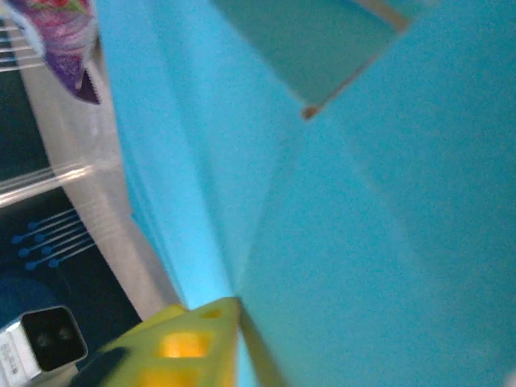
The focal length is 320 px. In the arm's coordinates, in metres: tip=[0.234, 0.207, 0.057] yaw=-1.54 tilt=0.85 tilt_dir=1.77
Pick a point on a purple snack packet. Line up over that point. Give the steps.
Purple snack packet: at (71, 60)
Spot straight below the gripper: (263, 313)
Gap right in the image ≈ -0.209 m
Gap up in the image ≈ 0.042 m
Image right, in the arm's axes = (cos(yaw), sin(yaw)) = (cos(-1.54), sin(-1.54)) = (0.031, -1.000)
Image up, in the arm's axes = (-sin(yaw), cos(yaw)) = (1.000, 0.031)
Move = gap right × image right + gap up × image up = -0.209 × (0.031, -1.000) + 0.042 × (1.000, 0.031) = (0.036, 0.210) m
New position = tip + move = (0.234, 0.207) + (0.036, 0.210) = (0.270, 0.417) m
Length of the move = √(0.036² + 0.210²) = 0.213 m
Already lined up (within 0.02 m)? 0.213 ≥ 0.02, so no
